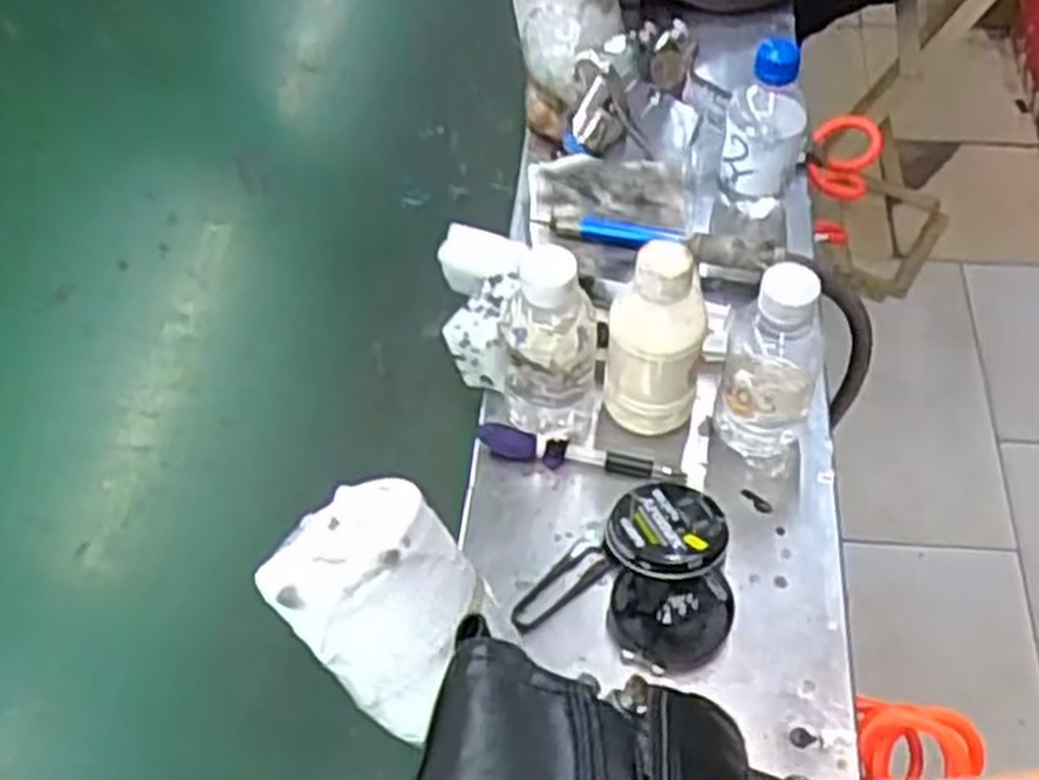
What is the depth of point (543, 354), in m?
0.575
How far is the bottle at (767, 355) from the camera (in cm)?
60.5
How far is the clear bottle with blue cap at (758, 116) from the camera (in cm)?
74.0
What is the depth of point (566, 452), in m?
0.622
